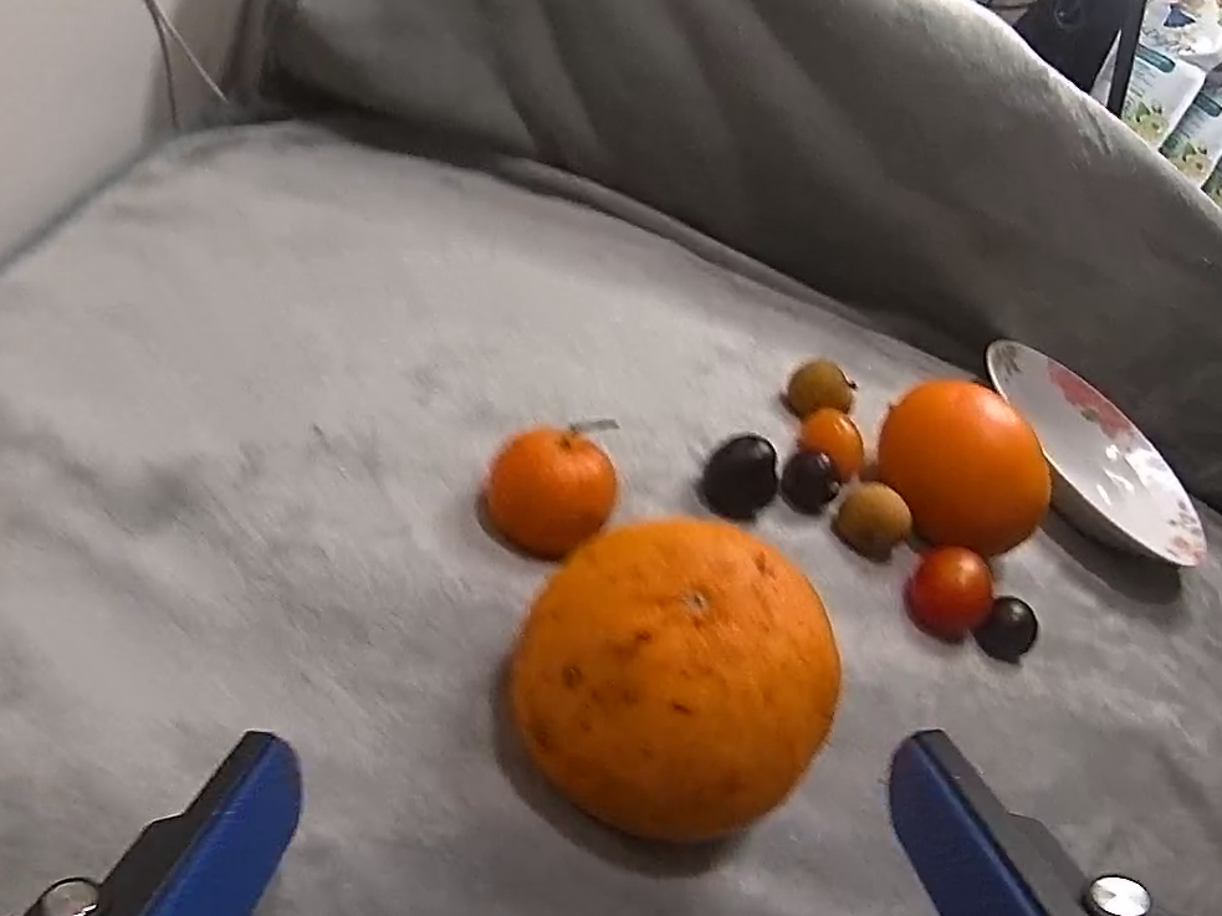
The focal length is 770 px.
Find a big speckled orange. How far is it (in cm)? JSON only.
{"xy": [674, 679], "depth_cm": 14.1}
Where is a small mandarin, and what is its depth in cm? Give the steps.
Position in the image: (550, 490)
Opposite edges: (477, 497), (620, 487)
Size in pixels = √((620 − 477)² + (497 − 487)²) = 143 px
Real size ≈ 4.0 cm
Distance from the camera = focal length × real size ÷ size in pixels = 770 × 4.0 ÷ 143 = 21.5 cm
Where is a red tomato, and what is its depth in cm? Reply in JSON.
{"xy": [950, 588], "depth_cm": 24.1}
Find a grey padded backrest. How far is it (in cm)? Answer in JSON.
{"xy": [735, 22], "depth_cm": 30.9}
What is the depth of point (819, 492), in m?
0.27
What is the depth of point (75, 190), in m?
0.25
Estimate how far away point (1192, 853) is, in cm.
21.2
